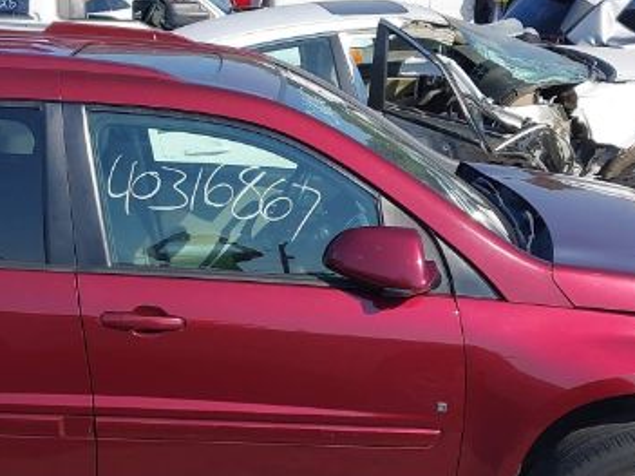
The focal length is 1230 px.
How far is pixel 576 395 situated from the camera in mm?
3765

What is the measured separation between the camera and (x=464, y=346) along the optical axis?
3.74m

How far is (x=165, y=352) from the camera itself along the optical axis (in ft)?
12.0

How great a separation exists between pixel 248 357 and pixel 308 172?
1.98 feet

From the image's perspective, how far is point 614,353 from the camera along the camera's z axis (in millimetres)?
3767

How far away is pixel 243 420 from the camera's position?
3720 millimetres

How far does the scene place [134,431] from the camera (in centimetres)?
371

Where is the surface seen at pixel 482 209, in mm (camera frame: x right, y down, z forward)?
(529, -91, 4147)

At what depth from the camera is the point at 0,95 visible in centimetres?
375

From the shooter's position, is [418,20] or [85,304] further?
[418,20]

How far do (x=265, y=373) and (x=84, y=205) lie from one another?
745mm

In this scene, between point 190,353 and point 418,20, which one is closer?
point 190,353

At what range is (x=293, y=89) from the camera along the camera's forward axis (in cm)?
428

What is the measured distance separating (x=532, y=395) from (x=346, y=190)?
2.71 feet

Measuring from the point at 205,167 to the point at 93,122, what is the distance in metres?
0.37

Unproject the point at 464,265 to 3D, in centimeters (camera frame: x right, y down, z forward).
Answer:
(43, 8, 380)

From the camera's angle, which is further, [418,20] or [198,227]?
[418,20]

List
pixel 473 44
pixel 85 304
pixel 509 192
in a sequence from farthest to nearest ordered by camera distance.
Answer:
1. pixel 473 44
2. pixel 509 192
3. pixel 85 304

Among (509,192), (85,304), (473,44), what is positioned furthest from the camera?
(473,44)

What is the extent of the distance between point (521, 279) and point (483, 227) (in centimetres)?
20

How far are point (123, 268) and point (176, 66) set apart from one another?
0.83 metres

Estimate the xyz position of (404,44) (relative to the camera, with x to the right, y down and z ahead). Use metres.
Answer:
(0.48, -1.10, 7.23)

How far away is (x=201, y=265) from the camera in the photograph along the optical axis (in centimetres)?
375
